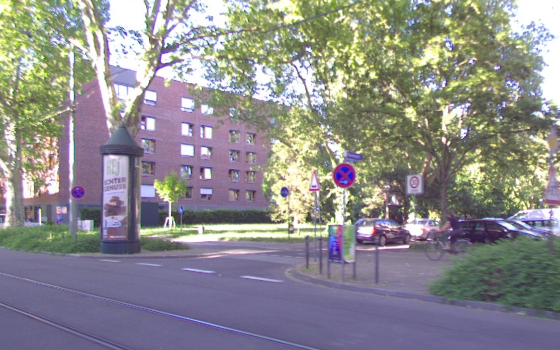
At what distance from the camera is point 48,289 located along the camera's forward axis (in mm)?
11677

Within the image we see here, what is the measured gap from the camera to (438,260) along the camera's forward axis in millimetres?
16852

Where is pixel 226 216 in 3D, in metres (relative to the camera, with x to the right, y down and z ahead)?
(-6.96, 5.56, 69.56)

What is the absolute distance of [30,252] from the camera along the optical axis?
2632 cm

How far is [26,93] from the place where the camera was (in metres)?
43.6

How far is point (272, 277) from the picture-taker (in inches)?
535

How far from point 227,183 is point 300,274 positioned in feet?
221

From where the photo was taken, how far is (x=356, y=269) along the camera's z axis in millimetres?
11621

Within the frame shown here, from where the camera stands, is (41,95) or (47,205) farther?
(47,205)

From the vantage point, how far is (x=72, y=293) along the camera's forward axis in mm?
10945

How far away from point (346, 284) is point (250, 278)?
3298 mm

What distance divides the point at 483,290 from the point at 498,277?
40 cm

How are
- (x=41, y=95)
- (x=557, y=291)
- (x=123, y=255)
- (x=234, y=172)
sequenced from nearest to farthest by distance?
(x=557, y=291) < (x=123, y=255) < (x=41, y=95) < (x=234, y=172)

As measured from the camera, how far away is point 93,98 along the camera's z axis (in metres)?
67.8

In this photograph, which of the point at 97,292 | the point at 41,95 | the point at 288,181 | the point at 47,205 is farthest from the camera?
the point at 47,205

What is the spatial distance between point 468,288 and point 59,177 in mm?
63066

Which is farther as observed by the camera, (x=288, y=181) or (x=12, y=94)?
(x=288, y=181)

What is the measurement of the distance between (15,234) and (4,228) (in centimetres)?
781

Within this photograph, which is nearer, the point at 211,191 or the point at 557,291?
the point at 557,291

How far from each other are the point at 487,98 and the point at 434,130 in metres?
5.96

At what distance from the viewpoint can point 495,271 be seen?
27.8 feet

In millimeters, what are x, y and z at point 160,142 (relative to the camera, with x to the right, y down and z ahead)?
(-16247, -4229, 73017)

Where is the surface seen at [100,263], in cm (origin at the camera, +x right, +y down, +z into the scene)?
(-650, 320, 1950)
